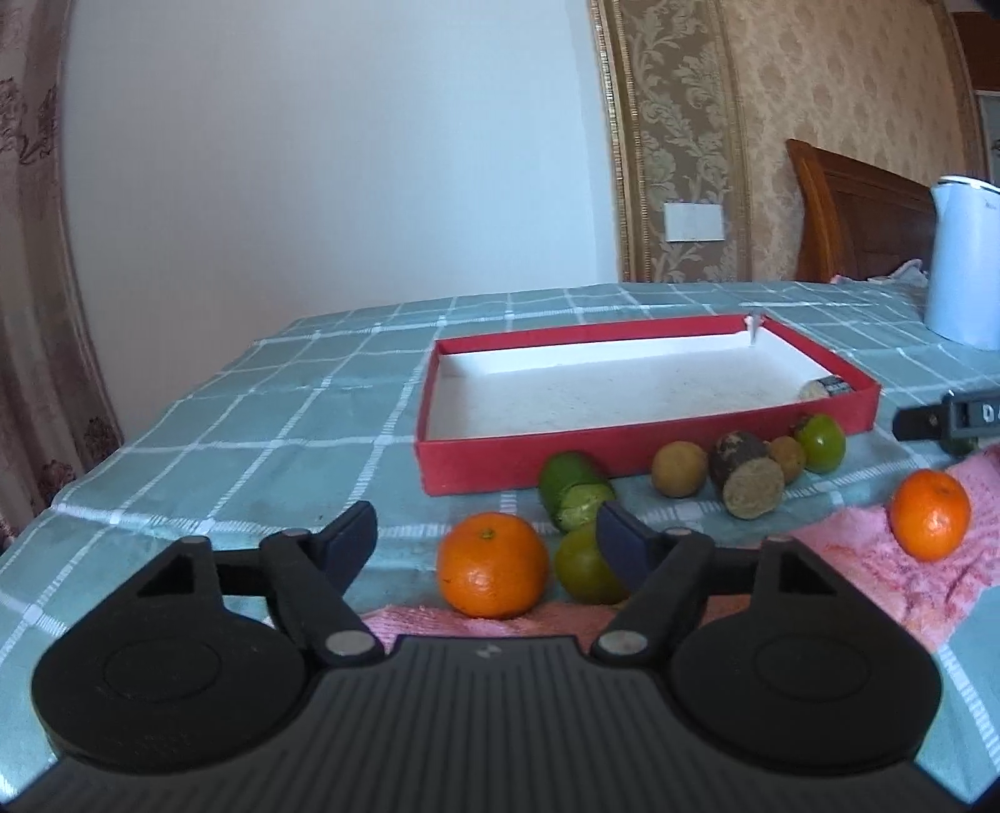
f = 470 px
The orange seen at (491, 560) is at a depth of 15.6 cm.
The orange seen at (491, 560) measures 4.1 cm across.
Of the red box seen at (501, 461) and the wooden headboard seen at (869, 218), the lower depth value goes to the red box.
